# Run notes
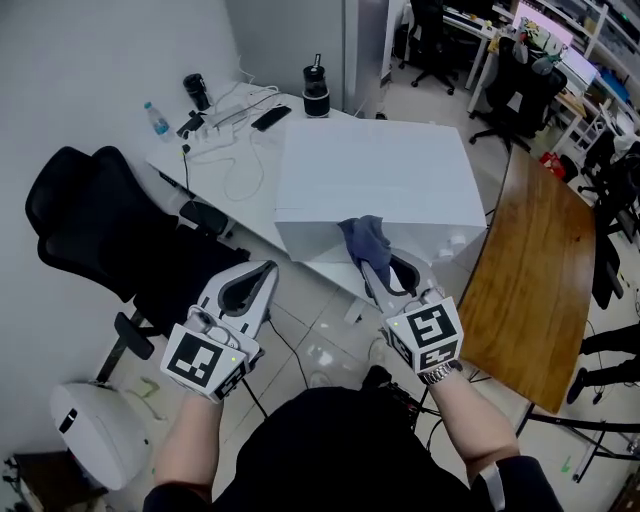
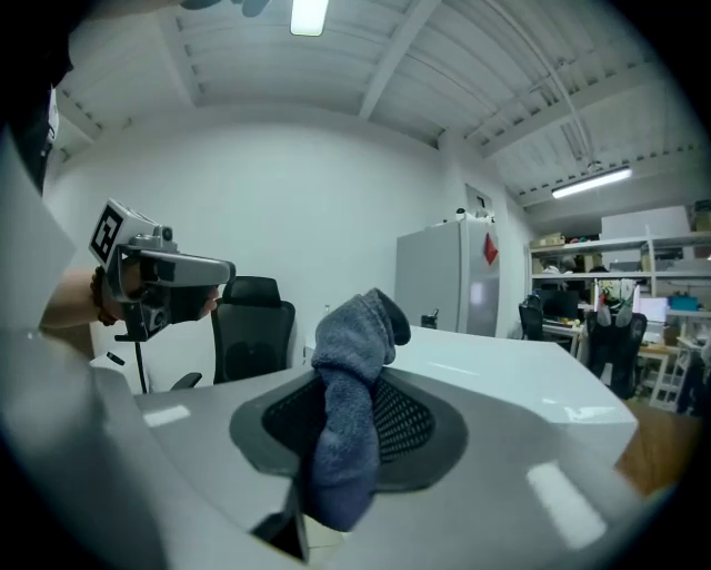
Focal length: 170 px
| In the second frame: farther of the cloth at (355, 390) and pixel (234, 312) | pixel (234, 312) |
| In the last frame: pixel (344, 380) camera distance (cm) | 8 |
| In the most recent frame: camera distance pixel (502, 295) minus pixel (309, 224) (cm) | 33 |
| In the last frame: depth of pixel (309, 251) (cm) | 111 |
